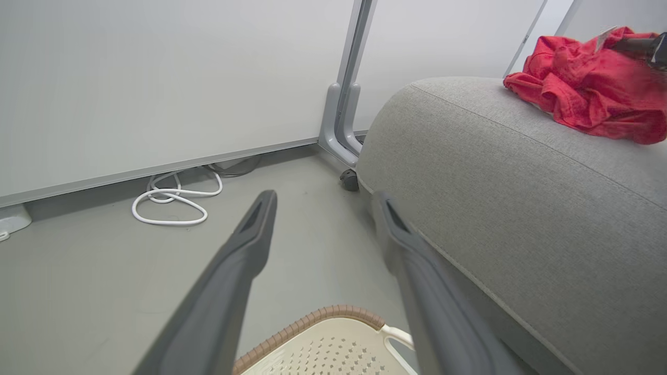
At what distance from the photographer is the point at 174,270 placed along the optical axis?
1.418 feet

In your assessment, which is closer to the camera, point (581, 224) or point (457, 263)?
point (581, 224)

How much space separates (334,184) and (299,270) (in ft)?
0.960

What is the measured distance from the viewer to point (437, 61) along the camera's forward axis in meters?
0.899

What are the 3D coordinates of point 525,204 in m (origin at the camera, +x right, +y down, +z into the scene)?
(0.240, 0.031, 0.311)

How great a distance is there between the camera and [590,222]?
267 millimetres

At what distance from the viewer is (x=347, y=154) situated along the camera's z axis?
2.387ft

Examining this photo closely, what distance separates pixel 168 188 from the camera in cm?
57.2

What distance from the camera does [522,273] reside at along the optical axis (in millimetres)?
327

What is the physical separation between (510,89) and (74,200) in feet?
2.776

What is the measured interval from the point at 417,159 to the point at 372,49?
425mm

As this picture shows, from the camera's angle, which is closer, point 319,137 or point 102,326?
point 102,326

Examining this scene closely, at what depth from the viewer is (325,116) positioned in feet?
2.404

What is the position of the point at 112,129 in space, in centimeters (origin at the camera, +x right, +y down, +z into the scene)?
(-38.0, -8.6, 42.5)

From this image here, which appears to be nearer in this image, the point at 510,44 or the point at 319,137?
the point at 319,137

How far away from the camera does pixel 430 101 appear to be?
1.342 ft

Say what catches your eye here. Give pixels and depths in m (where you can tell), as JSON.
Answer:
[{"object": "white cable", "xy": [172, 199]}, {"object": "grey partition post", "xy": [345, 120], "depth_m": 0.769}]

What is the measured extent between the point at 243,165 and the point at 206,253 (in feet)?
0.933
